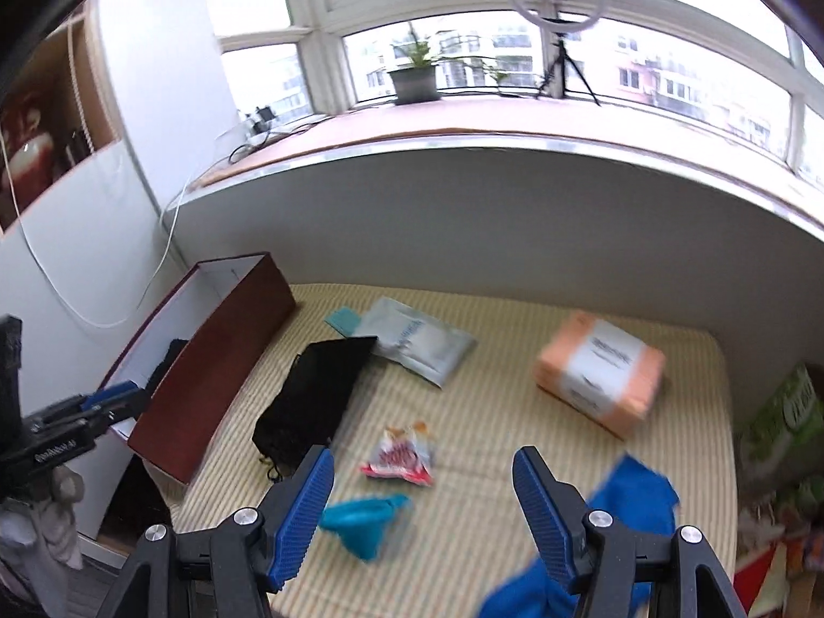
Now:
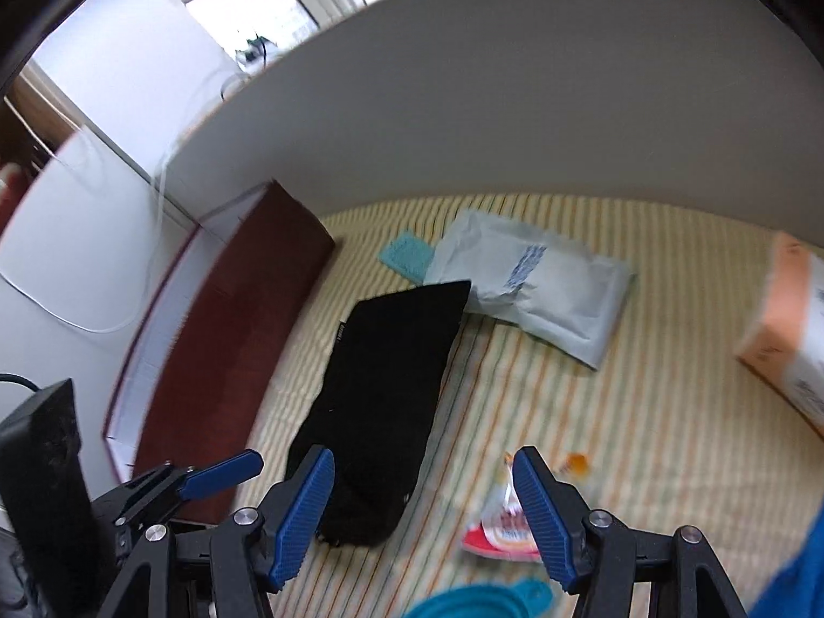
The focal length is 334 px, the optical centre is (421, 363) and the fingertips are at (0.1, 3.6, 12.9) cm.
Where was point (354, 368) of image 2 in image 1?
[304, 378]
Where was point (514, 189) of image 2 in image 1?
[415, 287]
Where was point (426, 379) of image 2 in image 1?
[345, 384]
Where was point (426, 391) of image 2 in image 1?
[344, 389]
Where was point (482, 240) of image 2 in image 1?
[389, 315]
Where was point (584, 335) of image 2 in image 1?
[435, 369]
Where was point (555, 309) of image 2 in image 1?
[422, 355]
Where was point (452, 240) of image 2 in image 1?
[372, 314]
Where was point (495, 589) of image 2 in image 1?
[378, 499]
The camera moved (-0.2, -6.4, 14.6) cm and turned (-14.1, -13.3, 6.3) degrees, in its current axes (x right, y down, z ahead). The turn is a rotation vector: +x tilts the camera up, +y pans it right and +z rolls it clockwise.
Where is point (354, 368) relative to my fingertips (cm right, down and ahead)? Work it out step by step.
Match in image 1: (304, 378)
Lens distortion: small
With the camera's turn undone = (304, 378) rotated by (14.1, 13.3, -6.3) degrees = (383, 304)
Parallax in y = 304 − 368 = -64 px
Pixels from centre = 304 − 363 = -59 px
Depth = (focal length × move down − pixels from centre × move ahead) ÷ parallax = (334 × (-6.4) − (-59) × 14.6) ÷ (-64) = (-2137.6 − (-861.4)) ÷ (-64) = -1276.2 ÷ (-64) = 19.9 cm
Right of the camera = (x − centre x) × depth ÷ focal length = (354 − 421) × 19.9 ÷ 334 = -4.0 cm
Down from the camera = (y − centre y) × depth ÷ focal length = (368 − 363) × 19.9 ÷ 334 = 0.3 cm
Offset = (right, down, depth) − fingertips = (-4.0, 0.3, 19.9) − (0.1, 3.6, 12.9) = (-4.1, -3.3, 7.0) cm
If I closed now, would that point be between the fingertips? no
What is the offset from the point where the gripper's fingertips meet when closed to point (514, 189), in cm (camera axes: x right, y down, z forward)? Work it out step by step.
Match in image 1: (415, 287)
Lens distortion: too large to triangulate
Depth by eye ≈ 23.6 cm
Right of the camera ≈ 7.5 cm
Down from the camera ≈ -14.1 cm
Offset = (right, down, depth) − fingertips = (7.5, -14.1, 23.6) − (0.1, 3.6, 12.9) = (7.4, -17.7, 10.7) cm
If I closed now, would that point be between the fingertips? no
